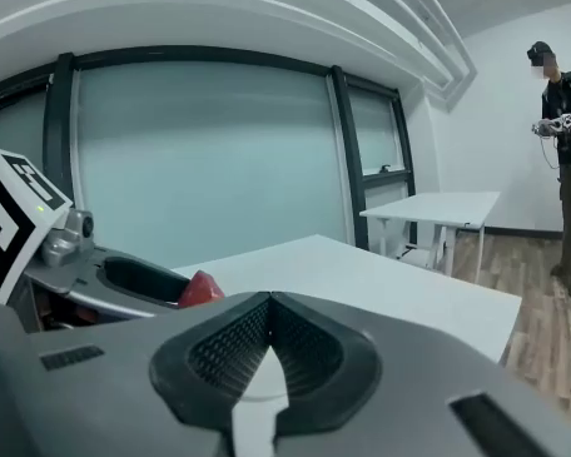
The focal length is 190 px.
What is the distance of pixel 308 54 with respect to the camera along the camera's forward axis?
2.893 feet

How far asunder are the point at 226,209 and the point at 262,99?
66.6cm

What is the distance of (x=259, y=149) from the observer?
96.6 cm

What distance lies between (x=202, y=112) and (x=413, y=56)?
6.168 feet

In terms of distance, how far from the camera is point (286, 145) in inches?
41.00

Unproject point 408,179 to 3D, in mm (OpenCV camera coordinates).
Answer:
(1253, -457, 1707)

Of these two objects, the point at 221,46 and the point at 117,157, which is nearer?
the point at 117,157

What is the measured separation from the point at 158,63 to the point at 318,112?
1.013 metres

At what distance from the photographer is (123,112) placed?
59.0 centimetres

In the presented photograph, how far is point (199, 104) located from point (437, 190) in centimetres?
202.4

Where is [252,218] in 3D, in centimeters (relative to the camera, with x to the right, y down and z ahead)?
(-17.9, -5.2, 101.2)

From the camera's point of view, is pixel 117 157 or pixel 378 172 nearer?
pixel 117 157

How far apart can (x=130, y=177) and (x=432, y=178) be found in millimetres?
2256

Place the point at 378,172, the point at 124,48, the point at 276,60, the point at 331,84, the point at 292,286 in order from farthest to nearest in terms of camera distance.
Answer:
the point at 378,172
the point at 331,84
the point at 276,60
the point at 124,48
the point at 292,286

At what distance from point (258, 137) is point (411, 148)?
1545 mm

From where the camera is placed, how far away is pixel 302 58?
0.914m

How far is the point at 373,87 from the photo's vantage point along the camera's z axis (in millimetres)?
1267

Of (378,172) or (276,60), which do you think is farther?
(378,172)

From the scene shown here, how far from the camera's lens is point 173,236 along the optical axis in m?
0.822

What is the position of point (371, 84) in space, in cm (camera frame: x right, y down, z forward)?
(75.1, -117.0, 125.1)

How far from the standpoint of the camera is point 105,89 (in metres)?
0.513

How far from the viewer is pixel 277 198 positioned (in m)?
1.067

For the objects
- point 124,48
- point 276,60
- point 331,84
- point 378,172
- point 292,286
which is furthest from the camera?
point 378,172
